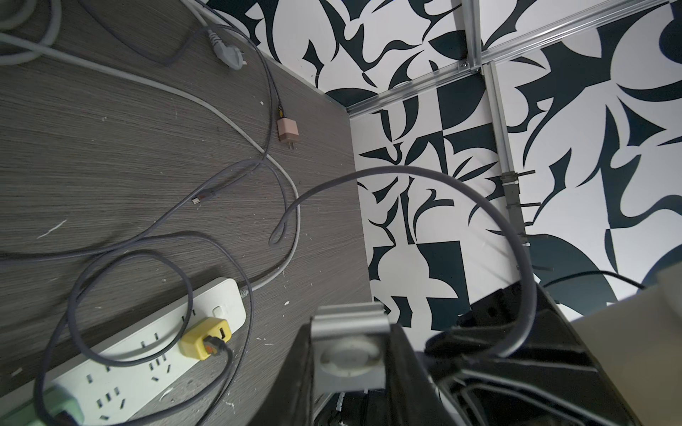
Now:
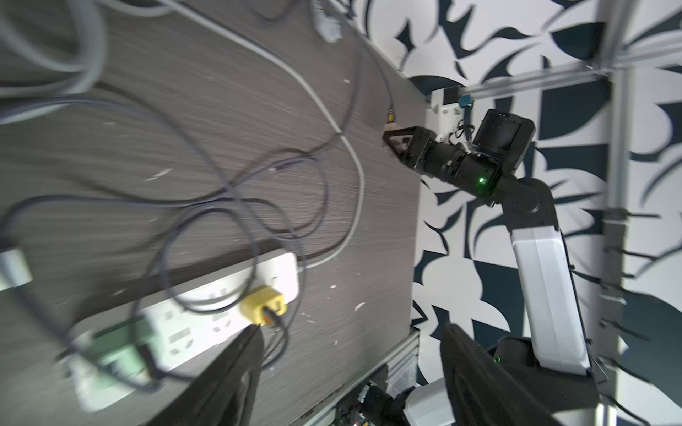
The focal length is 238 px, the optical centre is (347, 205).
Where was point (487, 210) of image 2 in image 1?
[418, 197]
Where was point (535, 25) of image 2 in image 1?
[417, 37]
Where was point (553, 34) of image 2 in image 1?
[431, 42]
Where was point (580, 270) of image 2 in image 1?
[494, 228]
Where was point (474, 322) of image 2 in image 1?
[429, 299]
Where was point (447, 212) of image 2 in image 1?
[386, 207]
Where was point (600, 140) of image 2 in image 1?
[486, 121]
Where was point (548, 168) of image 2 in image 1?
[455, 151]
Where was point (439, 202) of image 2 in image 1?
[378, 200]
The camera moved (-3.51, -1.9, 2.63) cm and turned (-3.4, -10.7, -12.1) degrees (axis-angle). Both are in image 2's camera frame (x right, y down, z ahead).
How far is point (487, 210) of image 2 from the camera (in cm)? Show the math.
Match in image 1: (418, 197)
Lens distortion: small
With the camera's turn undone = (418, 197) rotated by (3.4, 10.7, 12.1) degrees = (471, 203)
Shift in x = 471 - 487 = -16 px
Pixels from centre = 471 - 347 = 124 px
Depth = (focal length * move right - pixels from centre * move ahead) / shift = (238 * (-3.51) - 124 * 2.63) / (-16) = (-835.38 - 326.12) / (-16) = -1161.5 / (-16) = 72.6 cm
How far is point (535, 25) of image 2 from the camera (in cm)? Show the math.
Match in image 1: (417, 37)
Lens distortion: small, but non-square pixels can throw off triangulation
Depth by eye ~ 49.9 cm
